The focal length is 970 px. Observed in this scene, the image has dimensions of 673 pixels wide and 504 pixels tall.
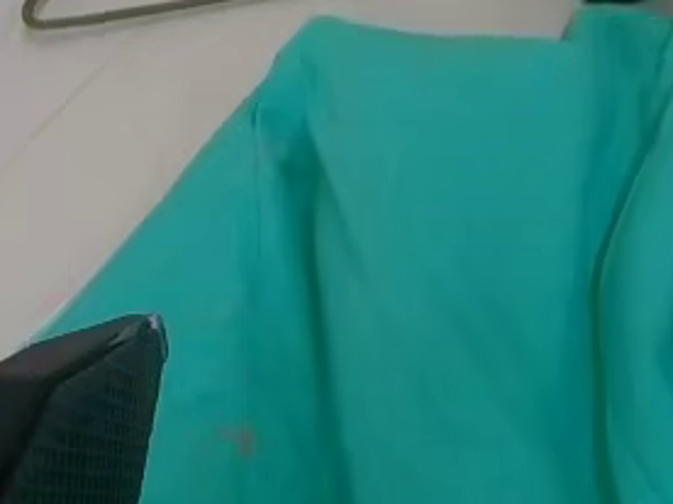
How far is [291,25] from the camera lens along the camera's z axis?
386 millimetres

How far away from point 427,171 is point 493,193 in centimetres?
1.8

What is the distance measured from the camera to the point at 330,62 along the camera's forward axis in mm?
286

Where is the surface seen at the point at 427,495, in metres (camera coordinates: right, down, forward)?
(0.019, 0.050, 0.196)

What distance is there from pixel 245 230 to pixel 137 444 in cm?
16.4

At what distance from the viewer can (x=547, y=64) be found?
28.5cm

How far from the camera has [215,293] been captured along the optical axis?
248 millimetres

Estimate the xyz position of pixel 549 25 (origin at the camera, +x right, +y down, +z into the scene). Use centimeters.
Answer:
(8.6, -9.1, 38.0)

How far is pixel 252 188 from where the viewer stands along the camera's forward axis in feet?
0.891

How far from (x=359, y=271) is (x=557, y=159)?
0.217 feet

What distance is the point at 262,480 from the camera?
0.712ft

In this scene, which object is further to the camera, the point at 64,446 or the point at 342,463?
the point at 342,463

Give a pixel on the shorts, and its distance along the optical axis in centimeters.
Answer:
(515,402), 21.2 centimeters

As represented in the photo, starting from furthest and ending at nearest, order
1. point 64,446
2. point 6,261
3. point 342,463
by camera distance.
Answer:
point 6,261 → point 342,463 → point 64,446

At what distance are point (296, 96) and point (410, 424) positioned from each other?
0.390 feet

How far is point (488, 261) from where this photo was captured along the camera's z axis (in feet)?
0.765

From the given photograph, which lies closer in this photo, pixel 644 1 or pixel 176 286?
pixel 176 286

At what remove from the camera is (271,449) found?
0.730ft
